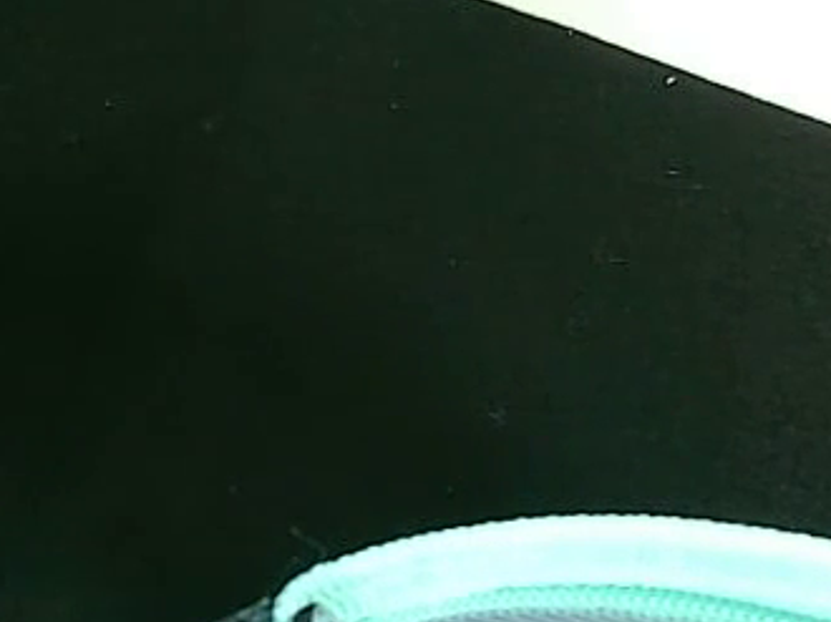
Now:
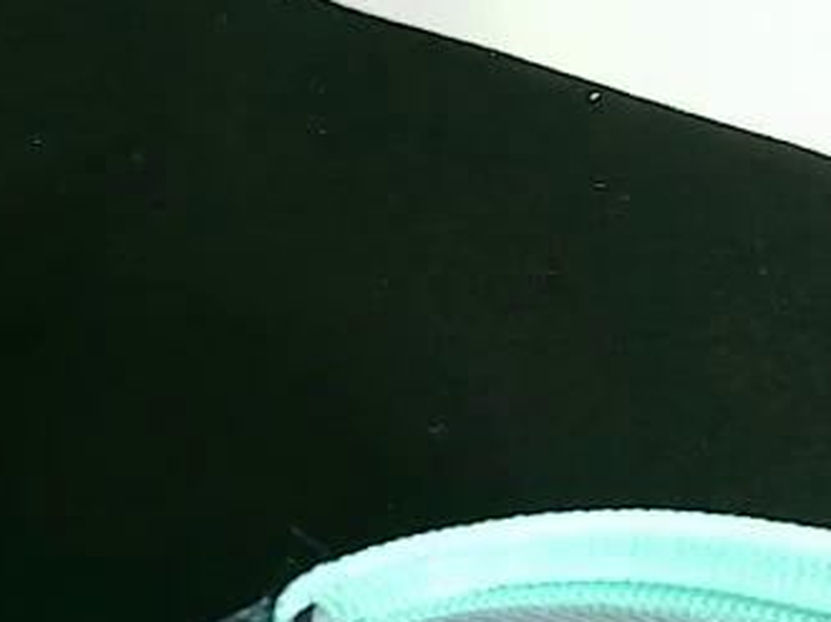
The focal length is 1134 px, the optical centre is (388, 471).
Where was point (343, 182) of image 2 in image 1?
[414, 159]
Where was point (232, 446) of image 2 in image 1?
[292, 422]
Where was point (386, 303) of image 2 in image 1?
[452, 283]
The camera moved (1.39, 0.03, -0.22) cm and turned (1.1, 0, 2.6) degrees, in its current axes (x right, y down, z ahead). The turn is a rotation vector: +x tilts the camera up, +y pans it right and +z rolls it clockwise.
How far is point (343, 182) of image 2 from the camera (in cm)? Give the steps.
Match in image 1: (414, 159)
Lens distortion: small
With the camera's turn undone = (414, 159) rotated by (-1.1, 0, -2.6) degrees = (400, 181)
Parallax in x = 400 − 343 = 57 px
Pixels from centre = 400 − 388 = 12 px
Depth = (focal length × move right − pixels from centre × move ahead) ÷ parallax = (1134 × 1.39 − 12 × (-0.22)) ÷ 57 = (1576.26 − (-2.64)) ÷ 57 = 1578.9 ÷ 57 = 27.7 cm
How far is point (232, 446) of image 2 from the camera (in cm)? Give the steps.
Match in image 1: (292, 422)
Lens distortion: small
With the camera's turn undone = (292, 422) rotated by (-1.1, 0, -2.6) degrees = (290, 448)
Parallax in x = 290 − 232 = 58 px
Pixels from centre = 290 − 388 = -98 px
Depth = (focal length × move right − pixels from centre × move ahead) ÷ parallax = (1134 × 1.39 − (-98) × (-0.22)) ÷ 58 = (1576.26 − 21.56) ÷ 58 = 1554.7 ÷ 58 = 26.8 cm
